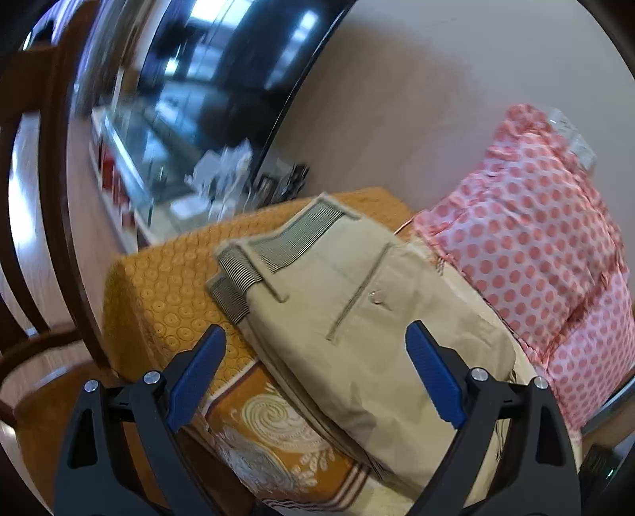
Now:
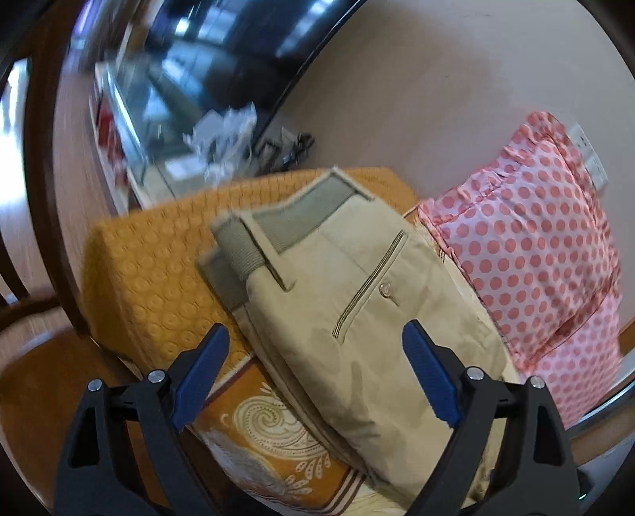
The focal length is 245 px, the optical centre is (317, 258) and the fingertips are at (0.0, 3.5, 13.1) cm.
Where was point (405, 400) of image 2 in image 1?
[404, 396]
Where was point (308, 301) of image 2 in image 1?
[302, 311]
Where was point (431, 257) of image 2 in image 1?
[419, 263]
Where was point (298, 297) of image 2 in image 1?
[294, 307]
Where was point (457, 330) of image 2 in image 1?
[453, 329]
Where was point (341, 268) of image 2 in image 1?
[332, 282]
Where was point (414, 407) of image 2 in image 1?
[414, 403]
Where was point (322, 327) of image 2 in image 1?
[317, 332]
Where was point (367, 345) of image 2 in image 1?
[362, 346]
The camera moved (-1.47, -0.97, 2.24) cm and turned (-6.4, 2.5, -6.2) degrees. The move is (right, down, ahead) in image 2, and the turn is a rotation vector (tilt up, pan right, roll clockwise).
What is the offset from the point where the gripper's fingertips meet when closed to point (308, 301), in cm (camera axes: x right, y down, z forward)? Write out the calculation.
Match in image 1: (302, 311)
Lens distortion: small
Corrected for the turn = (302, 311) rotated by (6.4, -2.5, 6.2) degrees = (287, 281)
Parallax in x = 287 − 308 = -21 px
Pixels from centre = 287 − 317 = -30 px
Depth = (focal length × move right − pixels from centre × move ahead) / parallax = (245 × (-1.47) − (-30) × 2.24) / (-21) = (-360.15 − (-67.2)) / (-21) = -292.95 / (-21) = 13.9 cm
Right of the camera = (x − centre x) × depth / focal length = (308 − 317) × 13.9 / 245 = -0.5 cm
Down from the camera = (y − centre y) × depth / focal length = (301 − 258) × 13.9 / 245 = 2.4 cm
Offset = (right, down, depth) − fingertips = (-0.5, 2.4, 13.9) − (0.0, 3.5, 13.1) = (-0.5, -1.1, 0.8) cm
Between the fingers? maybe
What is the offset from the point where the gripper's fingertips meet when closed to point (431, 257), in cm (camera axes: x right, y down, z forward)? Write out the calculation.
Match in image 1: (419, 263)
Lens distortion: too large to triangulate
Estimated depth ≈ 22.9 cm
Right of the camera ≈ 11.5 cm
Down from the camera ≈ -0.1 cm
Offset = (right, down, depth) − fingertips = (11.5, -0.1, 22.9) − (0.0, 3.5, 13.1) = (11.5, -3.6, 9.8) cm
Between the fingers? no
